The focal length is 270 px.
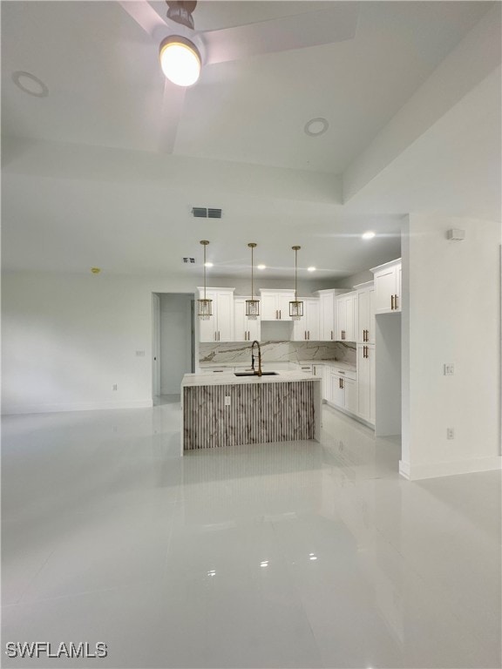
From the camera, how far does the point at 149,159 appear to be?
2.19 meters

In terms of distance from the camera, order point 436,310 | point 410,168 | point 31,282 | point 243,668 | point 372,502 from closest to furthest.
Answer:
point 243,668 → point 410,168 → point 372,502 → point 436,310 → point 31,282

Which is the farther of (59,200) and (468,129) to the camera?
(59,200)

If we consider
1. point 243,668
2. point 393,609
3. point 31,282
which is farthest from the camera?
point 31,282

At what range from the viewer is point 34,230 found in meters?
3.33

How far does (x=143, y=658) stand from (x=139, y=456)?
2.38 m

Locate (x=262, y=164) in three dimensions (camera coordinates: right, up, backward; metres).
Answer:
(0.10, 1.49, -2.35)

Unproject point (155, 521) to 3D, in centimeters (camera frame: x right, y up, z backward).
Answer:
(-80, -156, -224)

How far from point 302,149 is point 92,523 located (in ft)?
11.6

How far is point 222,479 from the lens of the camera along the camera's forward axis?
2906 mm

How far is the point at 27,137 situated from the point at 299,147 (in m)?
2.08

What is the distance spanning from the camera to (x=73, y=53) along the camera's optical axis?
1.43 metres

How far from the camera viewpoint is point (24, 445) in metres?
3.79

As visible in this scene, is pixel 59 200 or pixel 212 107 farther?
pixel 59 200

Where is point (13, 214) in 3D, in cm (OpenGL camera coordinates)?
(-252, 127, -284)

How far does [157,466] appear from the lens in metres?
3.19

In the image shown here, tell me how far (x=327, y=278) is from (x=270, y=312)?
63.7 inches

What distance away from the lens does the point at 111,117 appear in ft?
6.04

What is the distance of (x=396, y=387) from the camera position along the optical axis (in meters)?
4.33

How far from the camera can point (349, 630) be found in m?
1.41

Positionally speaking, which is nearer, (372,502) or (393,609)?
(393,609)

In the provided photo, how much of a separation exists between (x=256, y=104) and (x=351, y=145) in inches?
33.6

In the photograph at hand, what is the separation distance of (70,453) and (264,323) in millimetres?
4401
